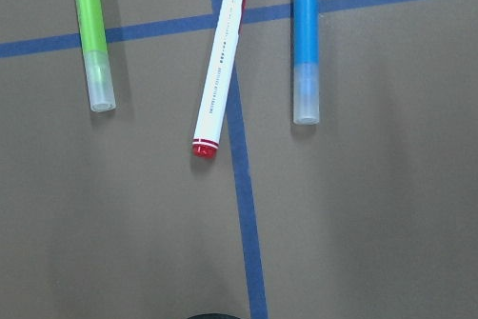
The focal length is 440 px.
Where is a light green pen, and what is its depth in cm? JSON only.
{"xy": [101, 96], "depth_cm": 27.2}
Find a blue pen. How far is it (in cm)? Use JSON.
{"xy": [305, 96], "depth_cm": 26.6}
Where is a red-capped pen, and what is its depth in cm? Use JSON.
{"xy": [211, 112], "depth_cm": 26.3}
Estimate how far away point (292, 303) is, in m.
0.255
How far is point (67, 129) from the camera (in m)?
0.280
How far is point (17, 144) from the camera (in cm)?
28.0
